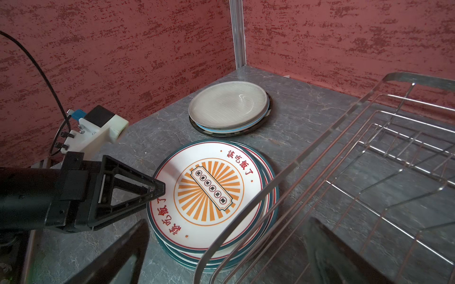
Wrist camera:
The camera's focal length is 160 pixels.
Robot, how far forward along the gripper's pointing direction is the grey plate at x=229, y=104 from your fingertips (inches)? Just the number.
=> 14.4
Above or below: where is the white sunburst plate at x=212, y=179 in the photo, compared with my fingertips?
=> above
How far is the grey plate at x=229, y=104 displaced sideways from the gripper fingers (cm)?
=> 1.9 to the right
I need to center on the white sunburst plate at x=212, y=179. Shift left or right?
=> left
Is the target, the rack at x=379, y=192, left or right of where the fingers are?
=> right
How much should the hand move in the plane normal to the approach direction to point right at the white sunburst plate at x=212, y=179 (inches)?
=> 0.7 to the left, 3.7 down
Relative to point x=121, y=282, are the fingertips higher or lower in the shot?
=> higher
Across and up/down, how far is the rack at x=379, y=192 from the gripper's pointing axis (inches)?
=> 9.4 to the right, 3.6 down
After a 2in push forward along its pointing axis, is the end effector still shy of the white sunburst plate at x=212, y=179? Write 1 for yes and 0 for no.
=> 1
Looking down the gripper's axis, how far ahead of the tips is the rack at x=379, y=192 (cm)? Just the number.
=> 11.8
